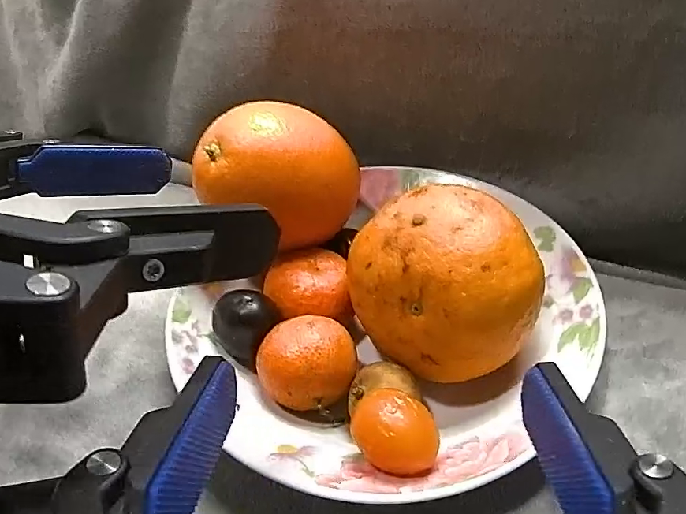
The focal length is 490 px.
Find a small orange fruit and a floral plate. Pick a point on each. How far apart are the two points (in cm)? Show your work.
Small orange fruit: at (307, 363), depth ≈ 16.2 cm
Floral plate: at (307, 456), depth ≈ 14.5 cm
Gap across the image ≈ 2.8 cm
Depth gap = 16.2 − 14.5 = 1.7 cm
Straight-line distance = √(gap across the image² + depth gap²) = √(2.8² + 1.7²) = 3.3 cm
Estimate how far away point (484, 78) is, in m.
0.21
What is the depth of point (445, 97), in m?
0.23
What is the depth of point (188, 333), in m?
0.18
